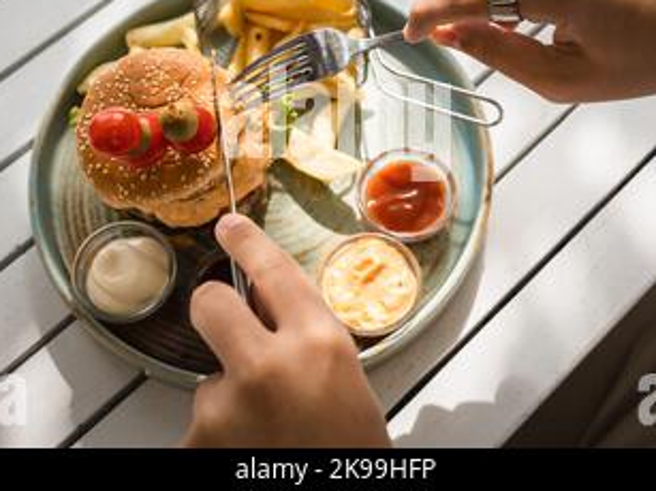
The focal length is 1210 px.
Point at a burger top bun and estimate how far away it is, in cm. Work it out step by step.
Pixel: (174, 169)
Opposite edges: (114, 65), (221, 212)
Span in the image = sqrt((221 - 114)**2 + (212 - 65)**2) = 182 px
True span ~ 10.0 cm
Depth = focal length * true span / span in the image = 1210 * 10.0 / 182 = 66.5 cm
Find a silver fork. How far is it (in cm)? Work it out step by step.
Pixel: (302, 62)
Opposite edges: (233, 90), (400, 30)
Span in the image = sqrt((400 - 233)**2 + (90 - 30)**2) = 177 px
True span ~ 9.7 cm
Depth = focal length * true span / span in the image = 1210 * 9.7 / 177 = 66.3 cm
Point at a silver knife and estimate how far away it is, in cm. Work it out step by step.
Pixel: (227, 180)
Opposite edges: (212, 50), (246, 304)
Span in the image = sqrt((246 - 212)**2 + (304 - 50)**2) = 256 px
True span ~ 13.5 cm
Depth = focal length * true span / span in the image = 1210 * 13.5 / 256 = 63.8 cm
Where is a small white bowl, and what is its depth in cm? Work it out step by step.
Pixel: (95, 250)
Opposite edges: (77, 299), (161, 233)
Span in the image = sqrt((161 - 77)**2 + (299 - 233)**2) = 107 px
True span ~ 6.0 cm
Depth = focal length * true span / span in the image = 1210 * 6.0 / 107 = 67.9 cm
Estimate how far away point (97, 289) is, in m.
0.670
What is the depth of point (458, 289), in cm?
69.0
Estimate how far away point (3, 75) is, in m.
0.766
